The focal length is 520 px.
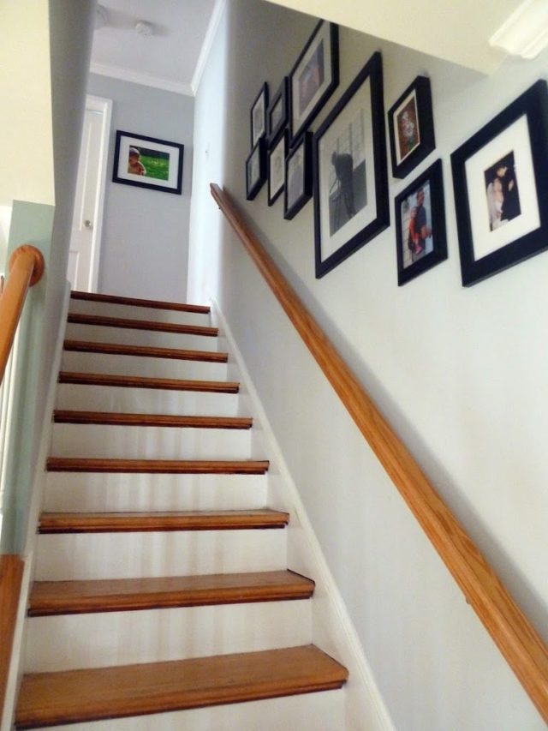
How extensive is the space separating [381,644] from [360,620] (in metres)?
0.11

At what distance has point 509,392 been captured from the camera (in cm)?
96

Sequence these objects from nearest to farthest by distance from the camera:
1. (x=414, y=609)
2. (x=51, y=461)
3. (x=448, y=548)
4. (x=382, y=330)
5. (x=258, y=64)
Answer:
(x=448, y=548) → (x=414, y=609) → (x=382, y=330) → (x=51, y=461) → (x=258, y=64)

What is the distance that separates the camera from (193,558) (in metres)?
1.77

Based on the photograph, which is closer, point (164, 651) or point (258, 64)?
point (164, 651)

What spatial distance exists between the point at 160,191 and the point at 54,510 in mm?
3512

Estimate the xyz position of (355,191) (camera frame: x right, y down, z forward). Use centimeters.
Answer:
(25, -52, 156)

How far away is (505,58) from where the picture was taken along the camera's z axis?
3.21ft

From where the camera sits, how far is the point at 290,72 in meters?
2.21

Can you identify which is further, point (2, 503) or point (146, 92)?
point (146, 92)

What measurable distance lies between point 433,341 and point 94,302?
7.56 feet

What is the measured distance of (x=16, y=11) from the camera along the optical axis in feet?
4.08

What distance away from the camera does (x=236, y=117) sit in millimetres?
3225

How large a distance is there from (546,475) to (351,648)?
0.84 m

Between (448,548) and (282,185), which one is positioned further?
(282,185)

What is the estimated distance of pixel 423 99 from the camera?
1.24 meters

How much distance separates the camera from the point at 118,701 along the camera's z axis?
125 cm

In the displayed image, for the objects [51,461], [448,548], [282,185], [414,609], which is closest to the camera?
[448,548]

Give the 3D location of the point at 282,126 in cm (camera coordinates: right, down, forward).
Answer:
(4, -104, 225)

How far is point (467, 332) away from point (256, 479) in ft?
4.09

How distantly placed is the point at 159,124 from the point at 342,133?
368 cm

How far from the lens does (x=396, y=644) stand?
1253 millimetres

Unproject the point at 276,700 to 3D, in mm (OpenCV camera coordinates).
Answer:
(6, 881, 1364)
